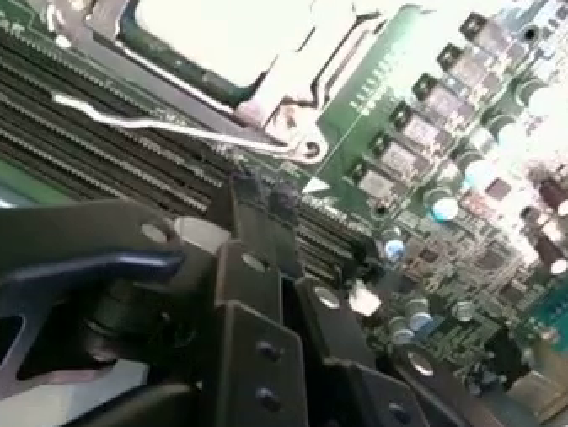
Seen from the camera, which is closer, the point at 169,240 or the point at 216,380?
the point at 216,380

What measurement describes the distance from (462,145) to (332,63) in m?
0.050

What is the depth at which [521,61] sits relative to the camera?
204 millimetres

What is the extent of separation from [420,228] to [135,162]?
9.6 cm

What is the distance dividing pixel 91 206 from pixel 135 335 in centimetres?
2.2

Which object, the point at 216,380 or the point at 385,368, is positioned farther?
the point at 385,368

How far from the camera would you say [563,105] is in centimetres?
21.1

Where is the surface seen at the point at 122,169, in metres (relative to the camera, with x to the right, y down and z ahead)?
(-0.051, -0.014, 0.209)

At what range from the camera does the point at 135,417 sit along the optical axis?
76 mm

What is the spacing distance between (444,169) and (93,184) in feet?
0.363

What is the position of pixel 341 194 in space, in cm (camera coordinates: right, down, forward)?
(1.8, -0.6, 22.0)

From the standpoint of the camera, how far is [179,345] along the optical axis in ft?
0.356

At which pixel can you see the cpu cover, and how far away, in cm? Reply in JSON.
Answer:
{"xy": [337, 70], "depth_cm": 19.5}

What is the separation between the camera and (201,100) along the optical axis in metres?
0.197

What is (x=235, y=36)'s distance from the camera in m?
0.185

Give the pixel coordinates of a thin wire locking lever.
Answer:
(169, 125)

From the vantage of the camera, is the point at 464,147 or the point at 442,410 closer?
the point at 442,410

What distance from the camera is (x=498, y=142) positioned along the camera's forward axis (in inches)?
8.17

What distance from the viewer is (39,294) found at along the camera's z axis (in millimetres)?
89
